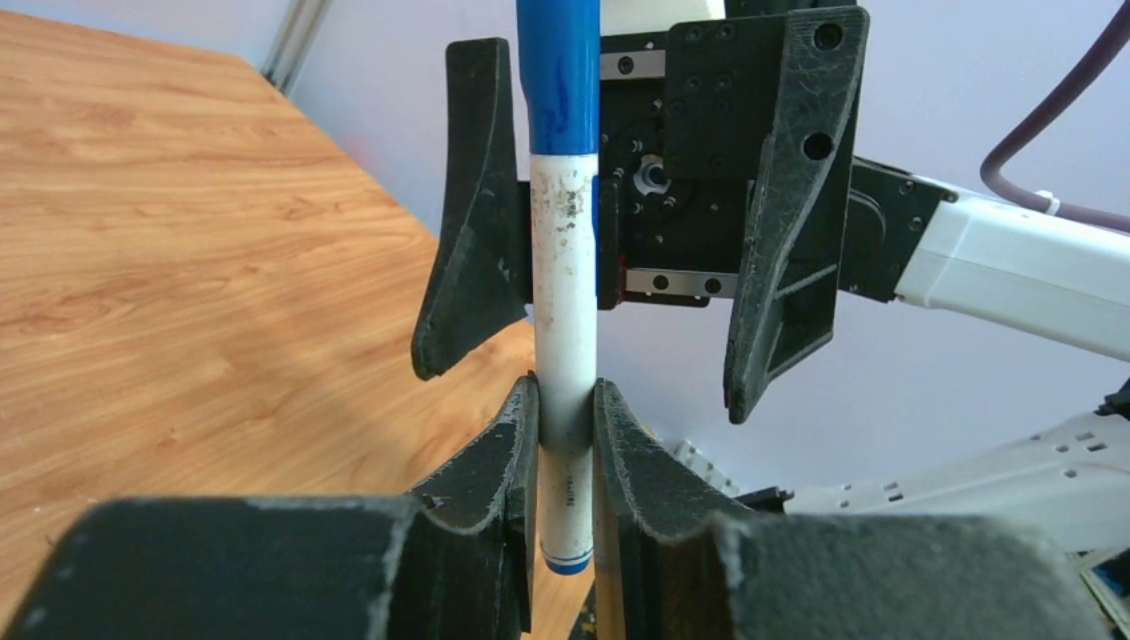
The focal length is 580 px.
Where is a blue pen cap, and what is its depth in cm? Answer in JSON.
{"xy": [551, 63], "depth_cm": 11.1}
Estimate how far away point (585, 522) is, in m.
0.154
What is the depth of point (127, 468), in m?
0.297
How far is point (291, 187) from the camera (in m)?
0.581
